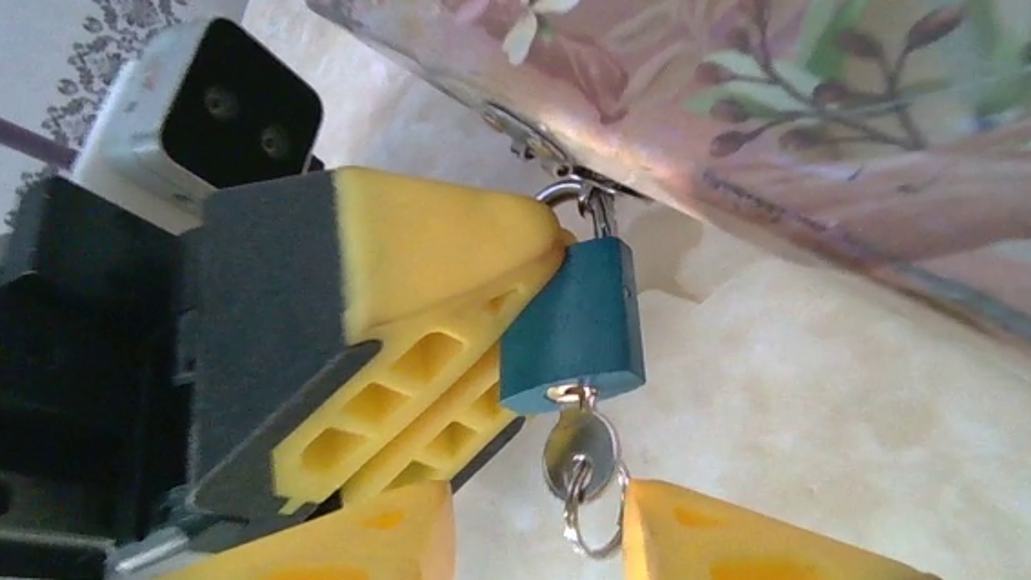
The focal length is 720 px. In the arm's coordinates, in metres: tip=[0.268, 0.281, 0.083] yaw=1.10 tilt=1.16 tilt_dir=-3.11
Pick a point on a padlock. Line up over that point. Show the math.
Padlock: at (577, 337)
Going straight down, the gripper lands at: (821, 547)
Gap right in the image ≈ -0.002 m
Gap up in the image ≈ 0.028 m
Image right, in the arm's axes = (cos(yaw), sin(yaw)) = (cos(1.10), sin(1.10)) = (0.454, 0.891)
Image up, in the arm's axes = (-sin(yaw), cos(yaw)) = (-0.891, 0.454)
Move = gap right × image right + gap up × image up = -0.002 × (0.454, 0.891) + 0.028 × (-0.891, 0.454) = (-0.026, 0.011) m
Goal = tip + move = (0.268, 0.281) + (-0.026, 0.011) = (0.242, 0.292) m
Distance to move = √((-0.026)² + 0.011²) = 0.028 m
Already lined up (within 0.02 m)? 0.028 ≥ 0.02, so no
